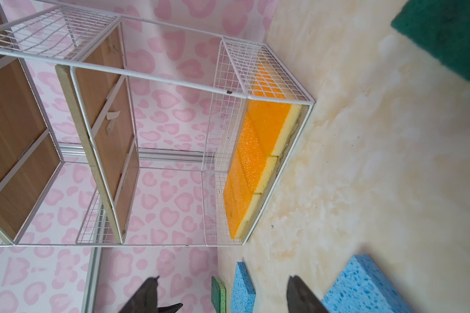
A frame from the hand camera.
The green sponge seen at (460, 20) sideways from the fingers: how far, in centimeters? Roughly is fine. 12 cm right
Could you work out the full three-part move from my fingertips to the blue sponge seen at (244, 292), in centimeters? Roughly is fine. 5 cm right, 27 cm down, 19 cm forward
Distance from the jaw tips to the green sponge seen at (460, 20) along the approach axis, in centimeters? Roughly is fine. Around 6 cm
Estimate the vertical offset, in the gripper's own frame, from the end-effector axis to the green sponge seen at (460, 20). (in centimeters) Roughly is fine. 10 cm up
